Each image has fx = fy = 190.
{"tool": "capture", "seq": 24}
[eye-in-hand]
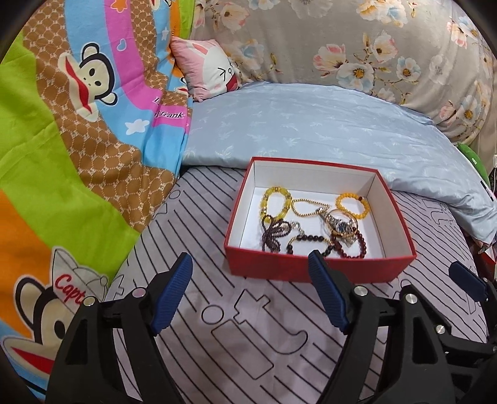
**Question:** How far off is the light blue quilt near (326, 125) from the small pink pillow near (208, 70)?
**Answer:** Just about 22.5 inches.

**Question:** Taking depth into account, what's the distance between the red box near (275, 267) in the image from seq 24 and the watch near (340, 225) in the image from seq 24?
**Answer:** Around 5.2 inches.

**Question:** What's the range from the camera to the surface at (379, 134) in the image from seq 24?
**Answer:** The surface at (379, 134) in the image from seq 24 sits about 18.8 inches away.

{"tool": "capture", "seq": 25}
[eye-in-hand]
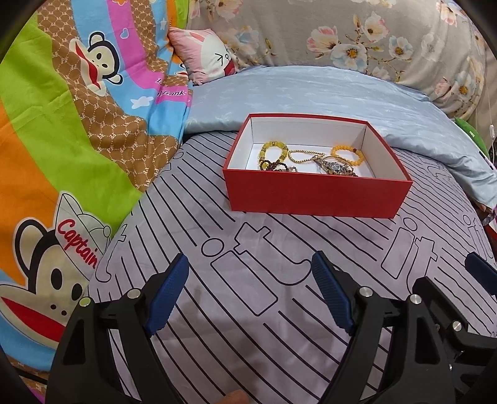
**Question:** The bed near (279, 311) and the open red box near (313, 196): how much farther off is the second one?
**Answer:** Something like 2.0 inches.

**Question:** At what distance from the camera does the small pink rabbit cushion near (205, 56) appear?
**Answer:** Its depth is about 26.7 inches.

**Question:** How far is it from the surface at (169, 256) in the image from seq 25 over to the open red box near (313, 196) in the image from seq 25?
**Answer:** Around 7.1 inches, point to point.

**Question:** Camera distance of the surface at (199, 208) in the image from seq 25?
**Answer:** The camera is 10.0 inches from the surface at (199, 208) in the image from seq 25.

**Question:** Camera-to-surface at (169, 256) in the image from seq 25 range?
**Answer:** Roughly 8.0 inches.

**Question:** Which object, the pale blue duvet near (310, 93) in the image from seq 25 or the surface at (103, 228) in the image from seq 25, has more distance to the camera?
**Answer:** The pale blue duvet near (310, 93) in the image from seq 25 is the farther one.

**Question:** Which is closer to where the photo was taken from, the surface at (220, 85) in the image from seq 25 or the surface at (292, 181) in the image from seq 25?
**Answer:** That would be the surface at (292, 181) in the image from seq 25.

